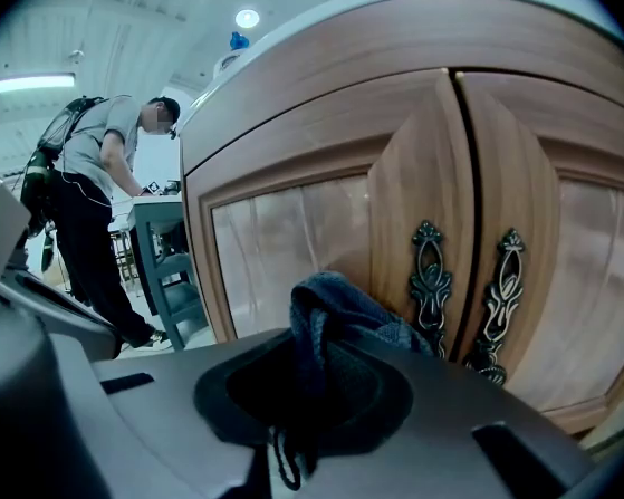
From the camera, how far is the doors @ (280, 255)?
approx. 13.0 centimetres

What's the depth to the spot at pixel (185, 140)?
approx. 16.6 centimetres

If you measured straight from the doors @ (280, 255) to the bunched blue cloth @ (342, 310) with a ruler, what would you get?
approx. 6.3 centimetres

